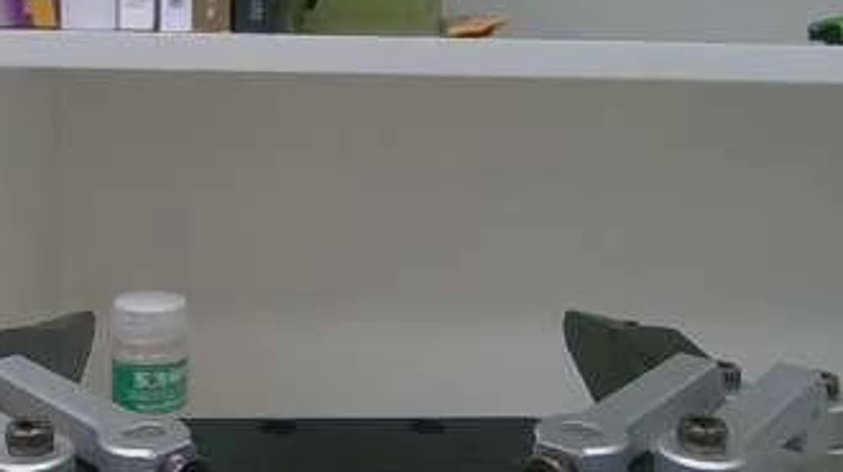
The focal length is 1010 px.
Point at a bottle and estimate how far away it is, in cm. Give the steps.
Pixel: (149, 317)
Edges: (111, 353), (187, 353)
Apparent span = 187 - 111 = 76 px
Actual span ≈ 4.0 cm
Depth = focal length · actual span / apparent span = 1010 · 4.0 / 76 = 53.2 cm
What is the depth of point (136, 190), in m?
0.737
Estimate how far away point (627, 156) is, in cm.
73.1
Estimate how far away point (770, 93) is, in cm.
72.7
